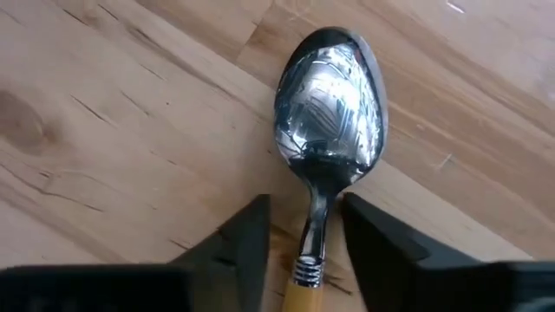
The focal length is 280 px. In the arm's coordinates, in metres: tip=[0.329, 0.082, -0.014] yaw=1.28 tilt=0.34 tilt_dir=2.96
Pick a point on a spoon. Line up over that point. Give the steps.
Spoon: at (328, 113)
Spot straight below the gripper: (309, 205)
Error right in the image ≈ 0.005 m
Error up in the image ≈ 0.033 m
Image right, in the arm's axes = (cos(yaw), sin(yaw)) = (cos(1.28), sin(1.28)) = (0.287, 0.958)
Image up, in the arm's axes = (-sin(yaw), cos(yaw)) = (-0.958, 0.287)
Move = error right × image right + error up × image up = 0.005 × (0.287, 0.958) + 0.033 × (-0.958, 0.287) = (-0.030, 0.014) m
New position = tip + move = (0.329, 0.082) + (-0.030, 0.014) = (0.299, 0.096) m
Distance to move = √((-0.030)² + 0.014²) = 0.033 m
Lined up to begin with (within 0.02 m)? 0.033 ≥ 0.02, so no
